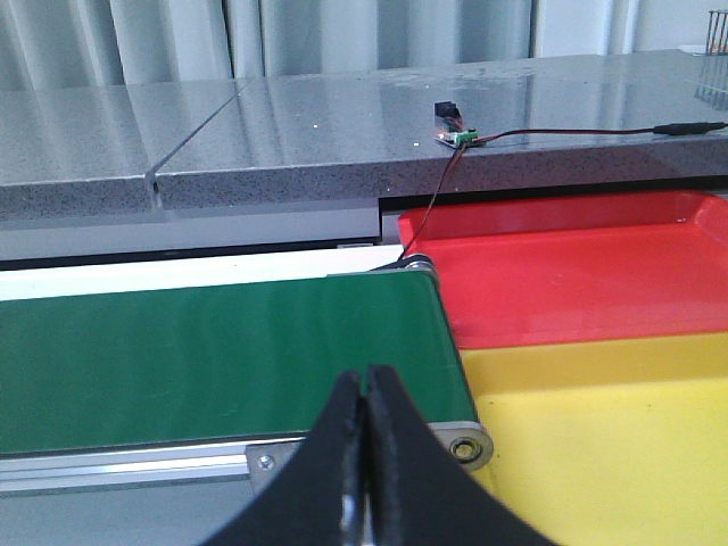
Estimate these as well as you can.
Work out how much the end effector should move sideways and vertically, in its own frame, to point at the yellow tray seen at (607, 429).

right 14.6 centimetres / down 14.5 centimetres

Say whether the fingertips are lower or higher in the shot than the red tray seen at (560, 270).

lower

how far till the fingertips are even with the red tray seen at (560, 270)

39.2 centimetres

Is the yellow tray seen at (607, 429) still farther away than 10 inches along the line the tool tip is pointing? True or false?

false

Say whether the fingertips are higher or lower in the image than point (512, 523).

higher

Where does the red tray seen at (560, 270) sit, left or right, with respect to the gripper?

right

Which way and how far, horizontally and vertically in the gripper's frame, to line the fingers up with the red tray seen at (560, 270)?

right 18.1 centimetres / down 12.2 centimetres

